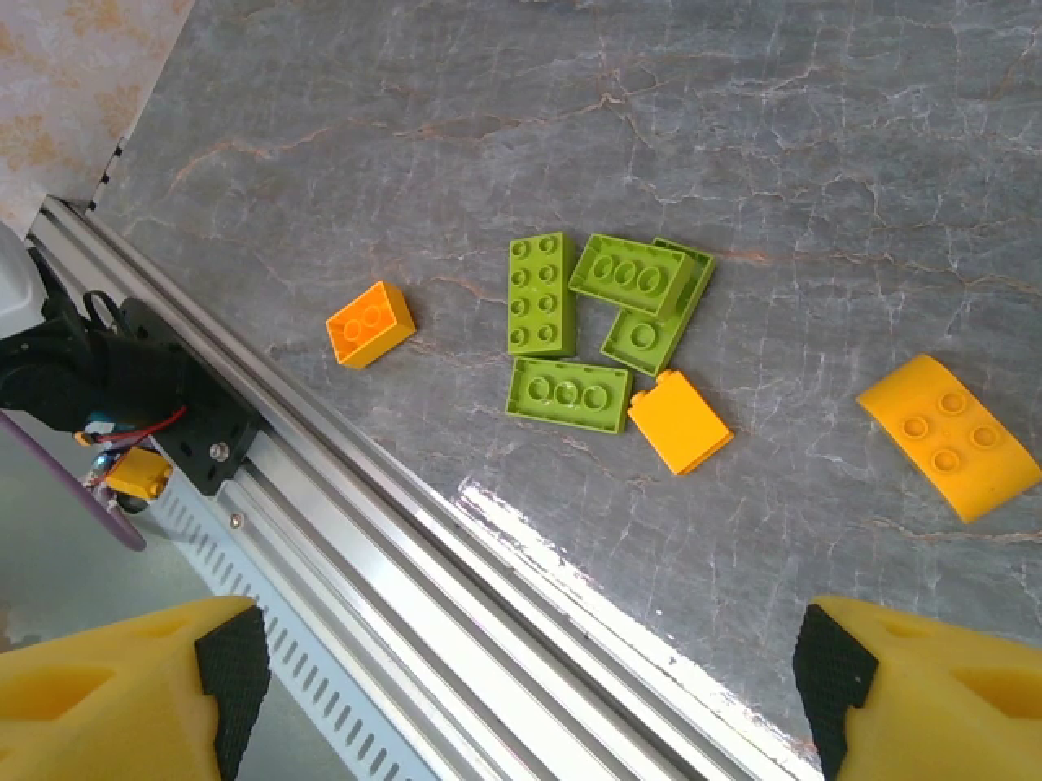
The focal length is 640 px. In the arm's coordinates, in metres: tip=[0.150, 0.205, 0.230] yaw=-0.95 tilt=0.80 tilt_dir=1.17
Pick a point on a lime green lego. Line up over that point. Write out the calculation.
Lime green lego: at (541, 301)
Going straight down, the gripper lands at: (760, 553)
Offset right in the image ≈ -0.097 m
Offset up in the image ≈ 0.124 m
Image right, in the arm's axes = (cos(yaw), sin(yaw)) = (cos(-0.95), sin(-0.95)) = (0.582, -0.813)
Image up, in the arm's axes = (-sin(yaw), cos(yaw)) = (0.813, 0.582)
Move = offset right × image right + offset up × image up = -0.097 × (0.582, -0.813) + 0.124 × (0.813, 0.582) = (0.044, 0.151) m
Target = tip + move = (0.150, 0.205) + (0.044, 0.151) = (0.194, 0.356) m
Distance to move = √(0.044² + 0.151²) = 0.157 m
Lined up already (within 0.02 m)? 0.157 ≥ 0.02, so no
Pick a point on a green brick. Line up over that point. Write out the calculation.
Green brick: at (570, 394)
Going straight down, the gripper lands at: (760, 553)
Offset right in the image ≈ -0.086 m
Offset up in the image ≈ 0.077 m
Image right, in the arm's axes = (cos(yaw), sin(yaw)) = (cos(-0.95), sin(-0.95)) = (0.582, -0.813)
Image up, in the arm's axes = (-sin(yaw), cos(yaw)) = (0.813, 0.582)
Move = offset right × image right + offset up × image up = -0.086 × (0.582, -0.813) + 0.077 × (0.813, 0.582) = (0.013, 0.115) m
Target = tip + move = (0.150, 0.205) + (0.013, 0.115) = (0.163, 0.320) m
Distance to move = √(0.013² + 0.115²) = 0.116 m
Lined up already (within 0.02 m)? 0.116 ≥ 0.02, so no
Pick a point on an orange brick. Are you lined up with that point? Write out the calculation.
Orange brick: at (375, 324)
Going straight down, the gripper lands at: (760, 553)
Offset right in the image ≈ -0.205 m
Offset up in the image ≈ 0.127 m
Image right, in the arm's axes = (cos(yaw), sin(yaw)) = (cos(-0.95), sin(-0.95)) = (0.582, -0.813)
Image up, in the arm's axes = (-sin(yaw), cos(yaw)) = (0.813, 0.582)
Move = offset right × image right + offset up × image up = -0.205 × (0.582, -0.813) + 0.127 × (0.813, 0.582) = (-0.016, 0.241) m
Target = tip + move = (0.150, 0.205) + (-0.016, 0.241) = (0.134, 0.446) m
Distance to move = √((-0.016)² + 0.241²) = 0.242 m
Lined up (within 0.02 m)? 0.242 ≥ 0.02, so no
